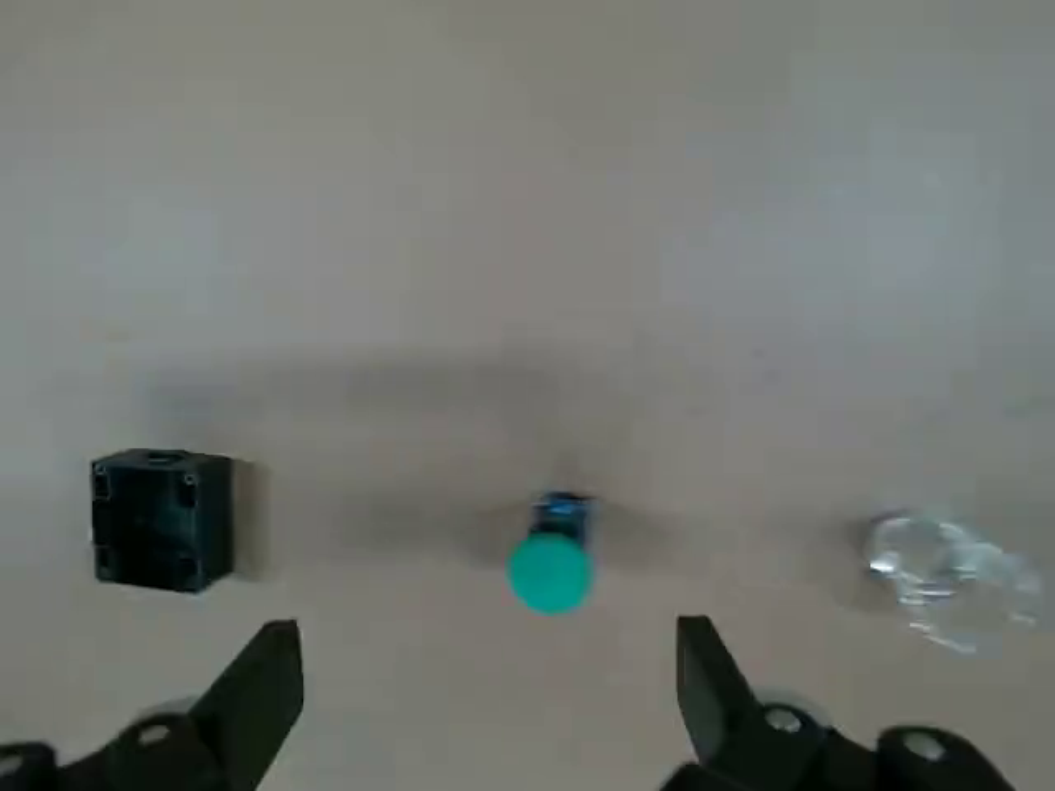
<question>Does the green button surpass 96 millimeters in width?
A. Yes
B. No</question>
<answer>B. No</answer>
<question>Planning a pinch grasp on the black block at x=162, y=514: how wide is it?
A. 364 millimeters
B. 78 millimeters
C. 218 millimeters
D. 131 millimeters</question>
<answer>B. 78 millimeters</answer>
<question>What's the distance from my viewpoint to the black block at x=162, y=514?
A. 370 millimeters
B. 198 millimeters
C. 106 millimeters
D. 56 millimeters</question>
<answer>A. 370 millimeters</answer>
